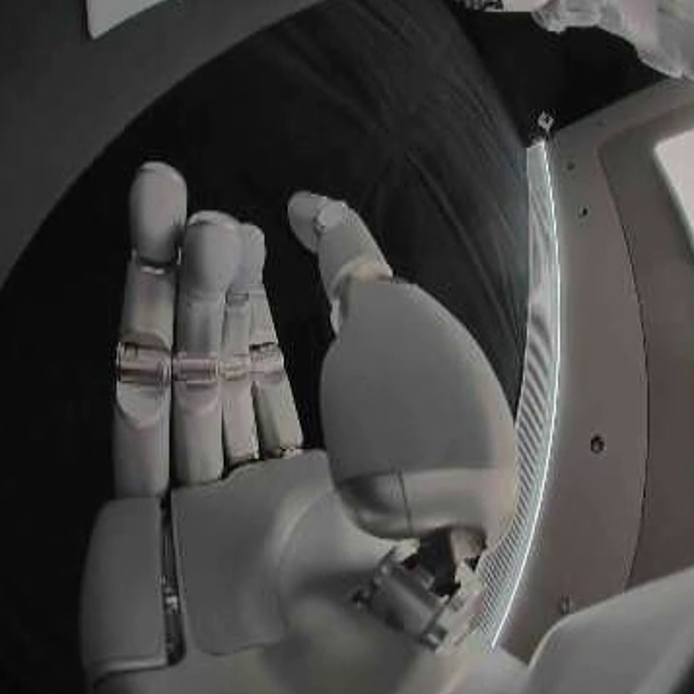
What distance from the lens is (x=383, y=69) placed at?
952 mm

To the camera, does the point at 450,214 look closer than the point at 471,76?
Yes

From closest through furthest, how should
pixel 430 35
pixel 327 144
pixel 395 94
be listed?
pixel 327 144 < pixel 395 94 < pixel 430 35

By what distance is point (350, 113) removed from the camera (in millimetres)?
791

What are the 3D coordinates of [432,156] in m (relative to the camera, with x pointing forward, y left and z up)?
(1.119, -0.443, 0.722)

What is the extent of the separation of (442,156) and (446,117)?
1.076 feet

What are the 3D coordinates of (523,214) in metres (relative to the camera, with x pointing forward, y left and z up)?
(2.164, -1.779, 0.955)

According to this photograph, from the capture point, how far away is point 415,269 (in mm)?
955

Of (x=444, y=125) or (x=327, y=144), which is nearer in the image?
(x=327, y=144)

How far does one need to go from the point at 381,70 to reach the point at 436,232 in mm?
657

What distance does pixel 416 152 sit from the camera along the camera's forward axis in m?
1.04

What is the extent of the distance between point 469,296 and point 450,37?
205.6cm

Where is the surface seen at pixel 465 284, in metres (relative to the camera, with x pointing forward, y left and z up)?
(1.208, -0.581, 0.226)

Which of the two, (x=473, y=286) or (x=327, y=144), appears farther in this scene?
(x=473, y=286)

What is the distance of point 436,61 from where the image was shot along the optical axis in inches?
52.41

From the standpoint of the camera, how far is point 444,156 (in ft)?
3.94

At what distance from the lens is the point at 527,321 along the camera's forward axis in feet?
6.16

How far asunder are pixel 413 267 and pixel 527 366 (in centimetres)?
136.0

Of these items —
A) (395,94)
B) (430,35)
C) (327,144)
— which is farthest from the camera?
(430,35)

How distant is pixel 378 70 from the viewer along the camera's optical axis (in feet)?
3.02

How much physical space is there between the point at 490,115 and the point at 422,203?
1.83 meters

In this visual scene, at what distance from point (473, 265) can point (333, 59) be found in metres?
1.03

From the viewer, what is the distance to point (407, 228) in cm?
94.5
